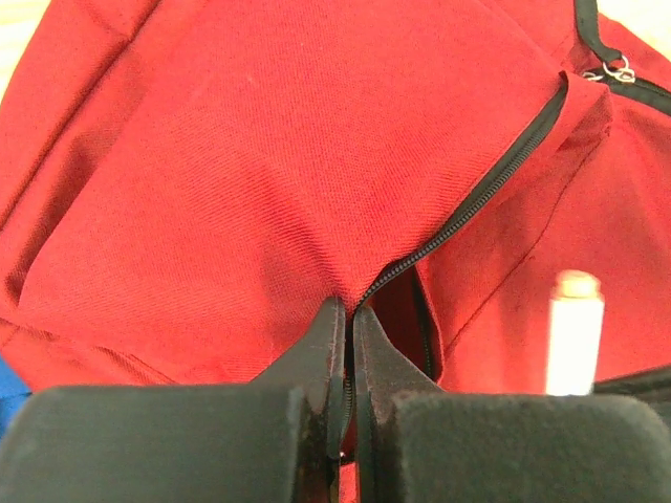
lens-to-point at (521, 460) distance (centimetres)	3
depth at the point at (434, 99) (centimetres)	17
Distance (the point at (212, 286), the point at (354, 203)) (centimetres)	6
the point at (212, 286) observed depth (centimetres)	16
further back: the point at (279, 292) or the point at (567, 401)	point at (279, 292)
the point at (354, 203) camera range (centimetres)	15
